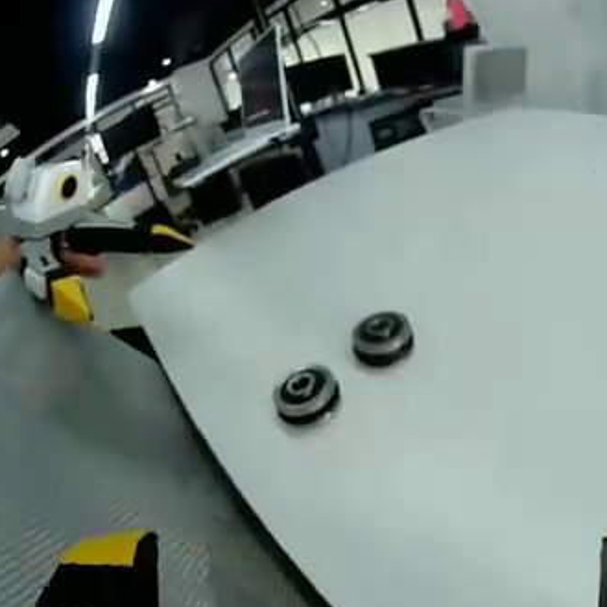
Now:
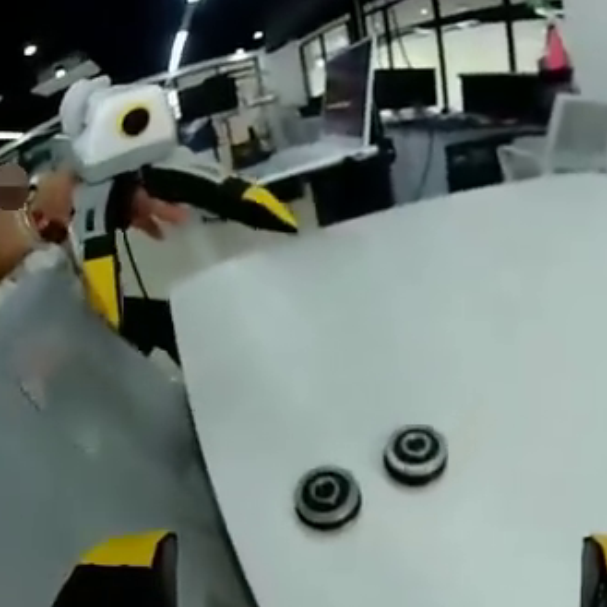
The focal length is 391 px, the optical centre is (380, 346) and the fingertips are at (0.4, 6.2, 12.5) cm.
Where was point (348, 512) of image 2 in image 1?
[326, 400]
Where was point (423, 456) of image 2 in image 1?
[388, 335]
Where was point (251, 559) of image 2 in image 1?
[238, 469]
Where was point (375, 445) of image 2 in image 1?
[342, 344]
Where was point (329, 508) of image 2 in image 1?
[306, 399]
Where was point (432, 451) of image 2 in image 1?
[396, 329]
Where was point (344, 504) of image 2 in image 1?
[321, 393]
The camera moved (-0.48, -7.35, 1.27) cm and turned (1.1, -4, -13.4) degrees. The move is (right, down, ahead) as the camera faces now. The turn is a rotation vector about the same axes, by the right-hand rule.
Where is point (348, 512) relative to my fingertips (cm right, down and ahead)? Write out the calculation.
Same point in image 1: (326, 400)
Lens distortion: too large to triangulate
Depth ~ 22.4 cm
Right of the camera ~ -2.0 cm
Down from the camera ~ 10.2 cm
From the fingertips = (right, down, depth) - fingertips = (-2.0, 10.2, 22.4) - (0.4, 6.2, 12.5) = (-2.4, 4.0, 9.9) cm
Between the fingers? no
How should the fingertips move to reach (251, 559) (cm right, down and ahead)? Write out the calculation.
Same point in image 1: (238, 469)
Lens distortion: too large to triangulate
Depth ~ 21.4 cm
Right of the camera ~ -8.2 cm
Down from the camera ~ 13.7 cm
From the fingertips = (right, down, depth) - fingertips = (-8.2, 13.7, 21.4) - (0.4, 6.2, 12.5) = (-8.6, 7.5, 8.9) cm
Between the fingers? no
